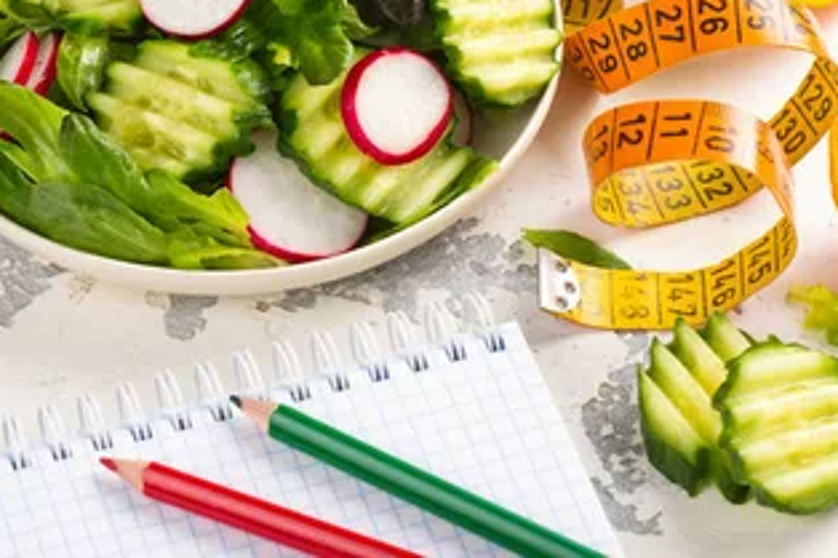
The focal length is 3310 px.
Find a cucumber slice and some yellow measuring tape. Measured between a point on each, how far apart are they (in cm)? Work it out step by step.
Cucumber slice: pixel (358, 169), depth ≈ 88.7 cm
Yellow measuring tape: pixel (596, 20), depth ≈ 97.5 cm
Gap in the image plane ≈ 8.5 cm
Depth gap = 97.5 - 88.7 = 8.8 cm
Straight-line distance = √(gap in the image plane² + depth gap²) = √(8.5² + 8.8²) = 12.2 cm
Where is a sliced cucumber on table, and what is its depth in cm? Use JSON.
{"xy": [756, 420], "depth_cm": 84.0}
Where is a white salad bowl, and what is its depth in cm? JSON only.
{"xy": [137, 276], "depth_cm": 88.7}
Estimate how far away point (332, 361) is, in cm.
87.1
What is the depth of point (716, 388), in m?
0.856
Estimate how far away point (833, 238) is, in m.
0.918
